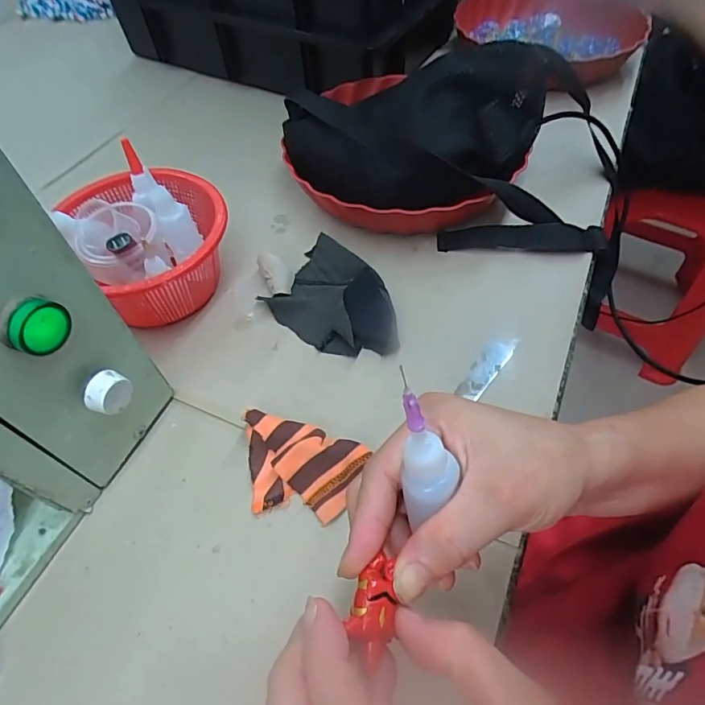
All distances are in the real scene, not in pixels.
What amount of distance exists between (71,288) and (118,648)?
0.208 metres

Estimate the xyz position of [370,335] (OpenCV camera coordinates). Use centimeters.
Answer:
(1.5, -1.4, 39.4)

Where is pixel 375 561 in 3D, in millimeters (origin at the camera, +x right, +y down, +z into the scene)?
(9, 84, 193)

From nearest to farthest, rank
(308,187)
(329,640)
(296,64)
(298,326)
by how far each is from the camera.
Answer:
(329,640), (298,326), (308,187), (296,64)

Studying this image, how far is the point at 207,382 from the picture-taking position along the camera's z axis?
38.1 cm

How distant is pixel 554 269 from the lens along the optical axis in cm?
43.9

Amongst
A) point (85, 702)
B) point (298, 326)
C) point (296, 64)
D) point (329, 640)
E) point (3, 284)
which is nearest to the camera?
point (329, 640)

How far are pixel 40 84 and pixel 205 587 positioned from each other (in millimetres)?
852

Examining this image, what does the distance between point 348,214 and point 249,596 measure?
0.320 m

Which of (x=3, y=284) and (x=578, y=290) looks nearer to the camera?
(x=3, y=284)

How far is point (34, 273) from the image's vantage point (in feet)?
0.767

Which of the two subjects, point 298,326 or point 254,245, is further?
point 254,245

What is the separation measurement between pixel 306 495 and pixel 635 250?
149.5 centimetres

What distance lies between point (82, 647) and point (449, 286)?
1.215 feet

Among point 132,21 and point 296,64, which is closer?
point 296,64

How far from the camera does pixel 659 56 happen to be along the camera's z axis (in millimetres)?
772

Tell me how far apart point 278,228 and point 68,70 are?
570 millimetres

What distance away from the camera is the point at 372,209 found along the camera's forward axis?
1.384ft

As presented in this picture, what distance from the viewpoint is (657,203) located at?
2.785 ft

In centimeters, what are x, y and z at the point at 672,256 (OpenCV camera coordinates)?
(96.9, -29.1, 144.3)

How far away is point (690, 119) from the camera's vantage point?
74.1 cm

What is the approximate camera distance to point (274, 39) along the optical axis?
55.6cm

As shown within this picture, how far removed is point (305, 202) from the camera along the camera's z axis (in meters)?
0.481
